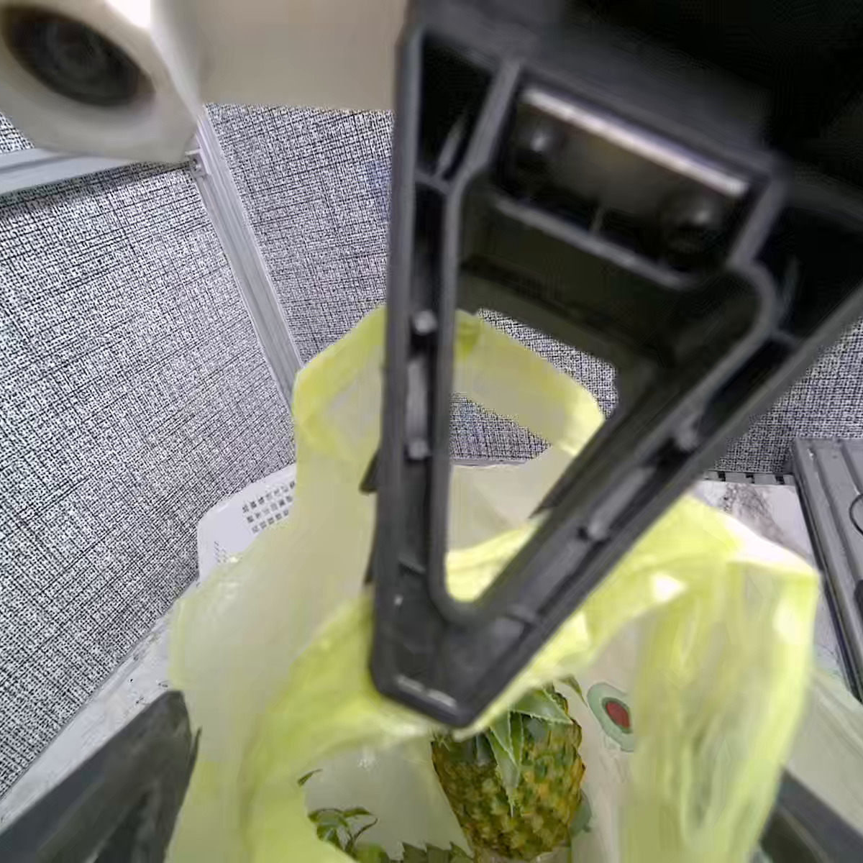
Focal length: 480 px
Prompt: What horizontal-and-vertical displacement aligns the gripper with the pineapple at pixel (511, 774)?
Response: 0.05 m right, 0.20 m down.

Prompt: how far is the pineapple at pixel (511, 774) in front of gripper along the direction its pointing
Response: 0.10 m.

